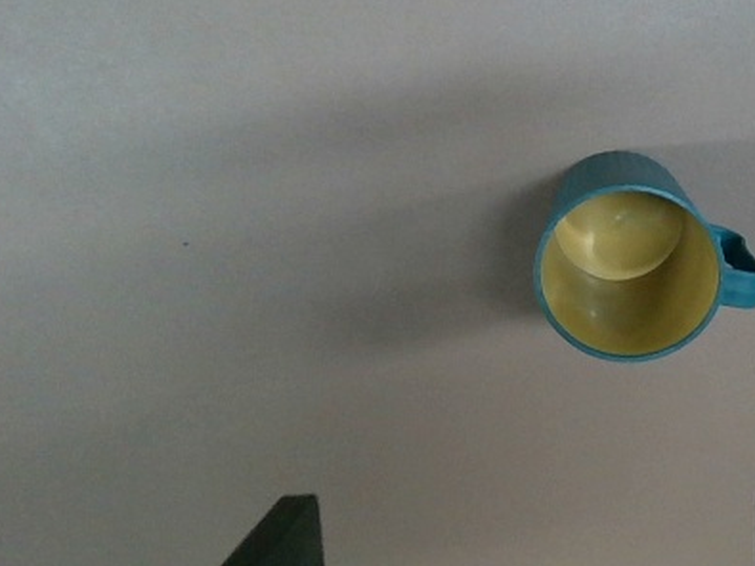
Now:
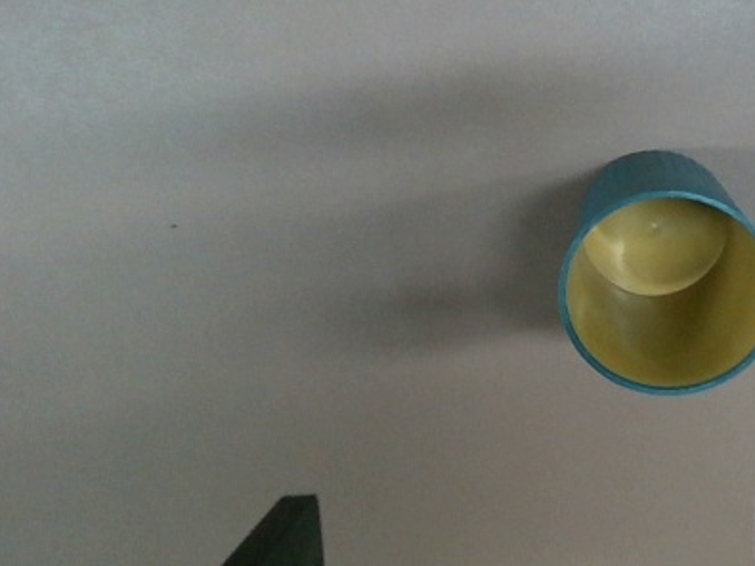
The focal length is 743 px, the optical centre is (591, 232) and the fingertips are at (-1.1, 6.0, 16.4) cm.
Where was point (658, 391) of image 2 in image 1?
[627, 359]
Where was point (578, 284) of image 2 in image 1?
[551, 272]
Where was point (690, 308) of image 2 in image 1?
[654, 289]
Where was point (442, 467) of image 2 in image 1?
[437, 450]
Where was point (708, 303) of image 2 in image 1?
[668, 283]
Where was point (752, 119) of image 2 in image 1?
[699, 118]
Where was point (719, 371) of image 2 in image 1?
[677, 339]
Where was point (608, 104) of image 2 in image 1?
[572, 111]
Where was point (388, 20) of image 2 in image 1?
[369, 44]
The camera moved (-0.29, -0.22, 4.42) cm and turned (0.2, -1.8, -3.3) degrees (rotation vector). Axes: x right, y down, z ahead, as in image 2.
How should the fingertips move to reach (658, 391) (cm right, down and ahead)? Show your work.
Match in image 1: (627, 359)
Lens distortion: small
With the camera's turn undone = (627, 359) rotated by (-0.2, 1.8, 3.3) degrees = (643, 364)
Disparity in y = 364 − 391 = -27 px
Pixels from centre = 364 − 232 = 132 px
Depth = (focal length × move down − pixels from centre × move ahead) / disparity = (743 × (-0.22) − 132 × 4.42) / (-27) = (-163.46 − 583.44) / (-27) = -746.9 / (-27) = 27.7 cm
Right of the camera = (x − centre x) × depth / focal length = (658 − 591) × 27.7 / 743 = 2.5 cm
Down from the camera = (y − centre y) × depth / focal length = (391 − 232) × 27.7 / 743 = 5.9 cm
From the fingertips = (right, down, depth) − fingertips = (2.5, 5.9, 27.7) − (-1.1, 6.0, 16.4) = (3.6, -0.1, 11.3) cm
Between the fingers? no
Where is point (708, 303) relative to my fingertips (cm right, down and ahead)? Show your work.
Match in image 1: (668, 283)
Lens distortion: small
With the camera's turn undone = (668, 283) rotated by (-0.2, 1.8, 3.3) degrees = (689, 291)
Disparity in x = 689 − 708 = -19 px
Pixels from centre = 689 − 591 = 98 px
Depth = (focal length × move right − pixels from centre × move ahead) / disparity = (743 × (-0.29) − 98 × 4.42) / (-19) = (-215.47 − 433.16) / (-19) = -648.63 / (-19) = 34.1 cm
Right of the camera = (x − centre x) × depth / focal length = (708 − 591) × 34.1 / 743 = 5.4 cm
Down from the camera = (y − centre y) × depth / focal length = (303 − 232) × 34.1 / 743 = 3.3 cm
From the fingertips = (right, down, depth) − fingertips = (5.4, 3.3, 34.1) − (-1.1, 6.0, 16.4) = (6.5, -2.7, 17.7) cm
Between the fingers? no
